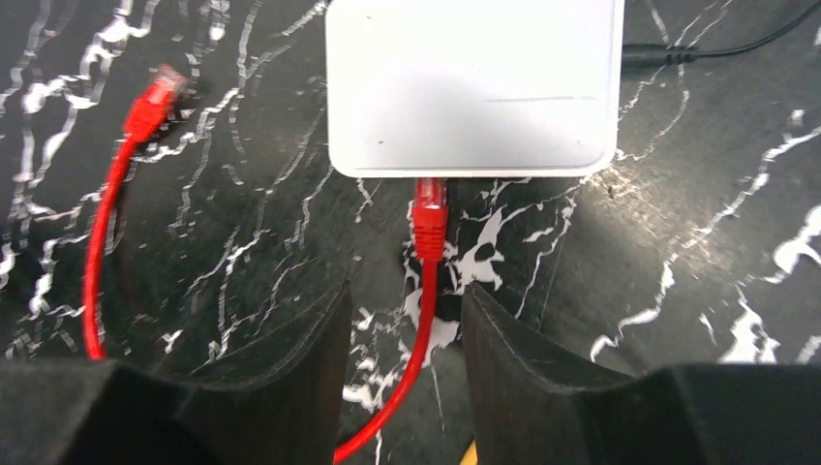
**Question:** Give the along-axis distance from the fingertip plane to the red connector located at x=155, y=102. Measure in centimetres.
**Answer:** 9.8 centimetres along the approach axis.

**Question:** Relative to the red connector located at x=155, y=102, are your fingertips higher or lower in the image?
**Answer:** In the image, the fingertips appear lower than the red connector located at x=155, y=102.

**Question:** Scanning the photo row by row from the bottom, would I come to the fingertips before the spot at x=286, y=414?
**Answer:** No.

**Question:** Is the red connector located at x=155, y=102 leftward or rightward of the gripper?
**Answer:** The red connector located at x=155, y=102? left.

